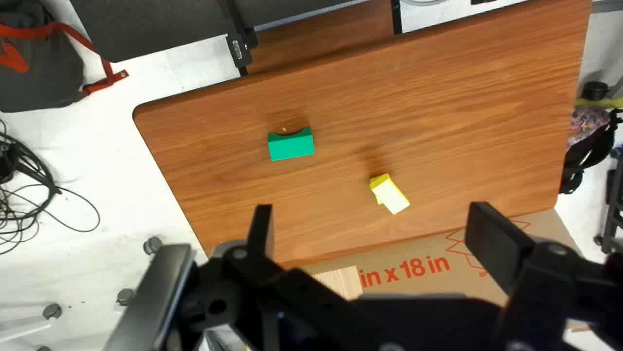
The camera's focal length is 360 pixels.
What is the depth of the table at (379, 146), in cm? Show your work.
Real span ≈ 59.4 cm
Edge pixels: (177, 200), (574, 95)
Apparent span = √((574 − 177)² + (200 − 95)²) = 411 px
Distance from the camera = focal length × real span / apparent span = 360 × 59.4 / 411 = 52.0 cm
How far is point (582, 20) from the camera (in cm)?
44.2
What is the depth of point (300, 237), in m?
0.606
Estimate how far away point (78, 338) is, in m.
1.904
